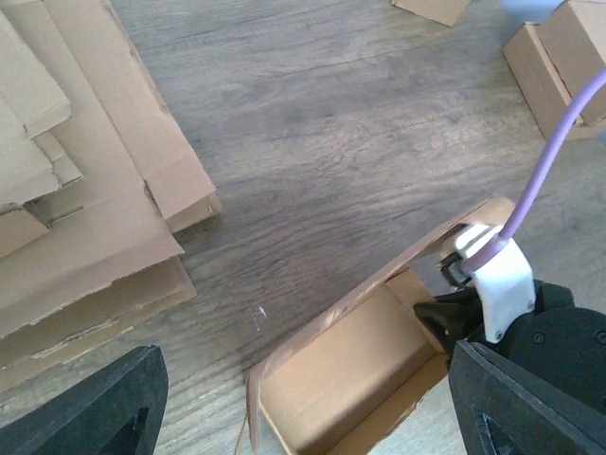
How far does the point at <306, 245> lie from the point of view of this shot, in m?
I'd estimate 0.404 metres.
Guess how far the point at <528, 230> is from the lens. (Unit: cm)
It's roughly 48.8 centimetres from the lens.
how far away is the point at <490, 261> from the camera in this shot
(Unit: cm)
Estimated at 24.5 centimetres.
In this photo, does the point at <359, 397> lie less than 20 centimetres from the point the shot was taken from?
no
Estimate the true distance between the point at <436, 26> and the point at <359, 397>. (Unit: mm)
They're about 570 millimetres apart.
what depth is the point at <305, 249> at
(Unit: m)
About 0.402 metres.
